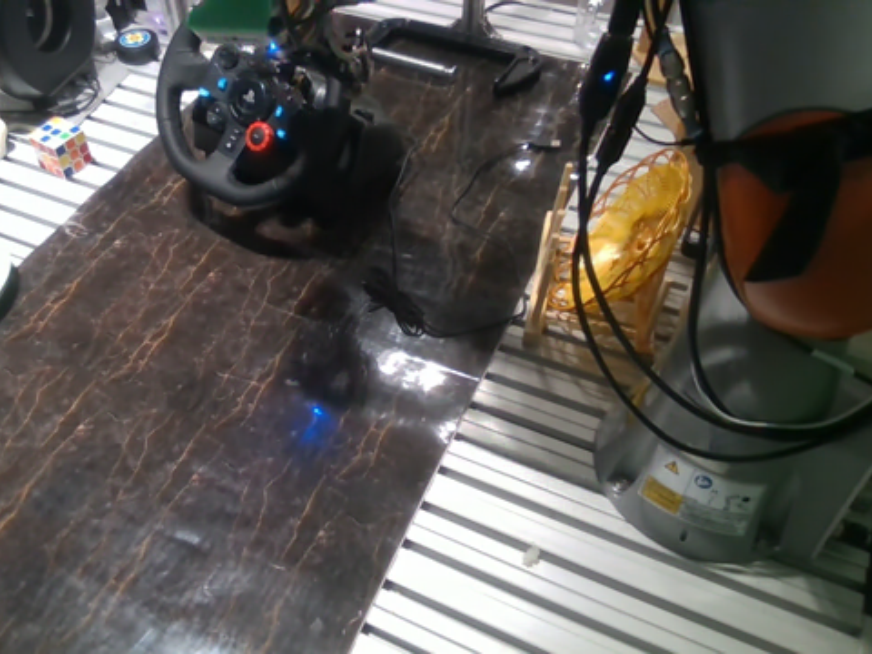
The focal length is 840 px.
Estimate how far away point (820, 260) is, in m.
0.473
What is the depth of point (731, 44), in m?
0.466
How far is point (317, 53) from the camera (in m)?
0.850
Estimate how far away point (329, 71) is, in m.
0.870
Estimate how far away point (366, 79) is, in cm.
87.7
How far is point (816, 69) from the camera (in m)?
0.443
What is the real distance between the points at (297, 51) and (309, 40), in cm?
1.6
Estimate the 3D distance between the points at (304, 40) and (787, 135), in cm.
47.6
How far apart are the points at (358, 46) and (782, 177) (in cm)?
47.4
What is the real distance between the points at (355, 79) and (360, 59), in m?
0.057
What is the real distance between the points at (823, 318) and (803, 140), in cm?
10.5
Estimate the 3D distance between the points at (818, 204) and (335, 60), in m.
0.542
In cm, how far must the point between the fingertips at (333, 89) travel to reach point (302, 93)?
3.5
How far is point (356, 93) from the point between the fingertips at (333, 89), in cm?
4.0
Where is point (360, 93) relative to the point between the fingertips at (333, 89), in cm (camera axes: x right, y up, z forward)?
3.1, -1.1, -2.5
